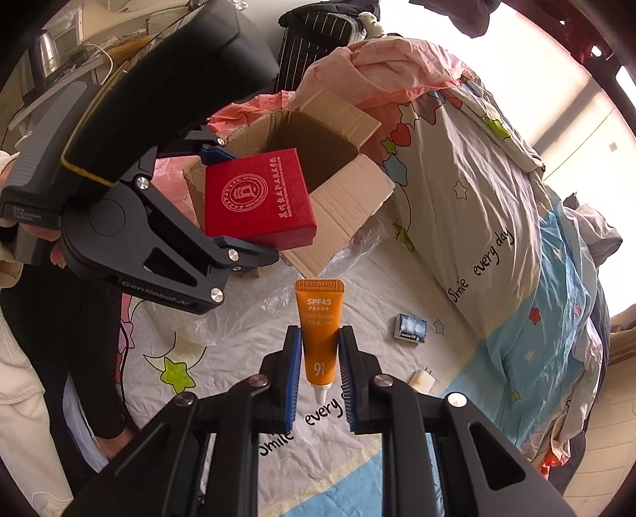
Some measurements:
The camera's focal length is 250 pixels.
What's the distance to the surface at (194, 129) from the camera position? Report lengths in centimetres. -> 14.1 centimetres
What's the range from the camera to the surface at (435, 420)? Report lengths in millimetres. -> 60 millimetres
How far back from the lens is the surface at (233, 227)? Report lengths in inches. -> 5.6 inches
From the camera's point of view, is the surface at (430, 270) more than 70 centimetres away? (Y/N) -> N
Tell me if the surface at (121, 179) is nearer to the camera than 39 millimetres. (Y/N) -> N
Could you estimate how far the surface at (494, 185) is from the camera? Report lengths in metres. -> 0.367 metres
